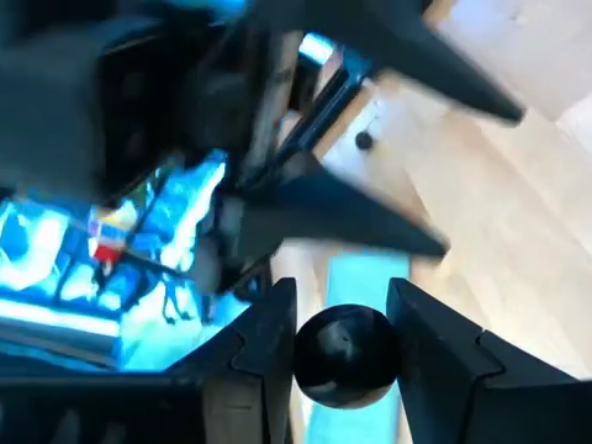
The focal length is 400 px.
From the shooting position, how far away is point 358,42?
0.120 metres

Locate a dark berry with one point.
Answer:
(343, 355)

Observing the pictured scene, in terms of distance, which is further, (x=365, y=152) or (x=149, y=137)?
(x=365, y=152)

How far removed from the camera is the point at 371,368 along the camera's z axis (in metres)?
0.089

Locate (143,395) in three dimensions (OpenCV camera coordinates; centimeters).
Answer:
(-1.3, 1.5, 3.5)

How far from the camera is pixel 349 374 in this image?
8.8cm

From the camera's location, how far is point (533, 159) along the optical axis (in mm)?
351

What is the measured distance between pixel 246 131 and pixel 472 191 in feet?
1.011

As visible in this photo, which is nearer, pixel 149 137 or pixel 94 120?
pixel 94 120

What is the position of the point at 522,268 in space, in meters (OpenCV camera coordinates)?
(0.190, 0.039, 0.327)

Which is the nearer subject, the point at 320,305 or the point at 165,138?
the point at 165,138

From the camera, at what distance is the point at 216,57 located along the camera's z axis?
0.138m

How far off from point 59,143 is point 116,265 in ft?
8.694

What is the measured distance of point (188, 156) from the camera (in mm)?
159

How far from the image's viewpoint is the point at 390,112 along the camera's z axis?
550 mm

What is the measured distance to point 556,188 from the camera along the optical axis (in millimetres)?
325

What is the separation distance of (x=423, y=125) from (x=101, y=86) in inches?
17.47

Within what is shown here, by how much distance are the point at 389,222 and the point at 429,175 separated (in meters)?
0.314
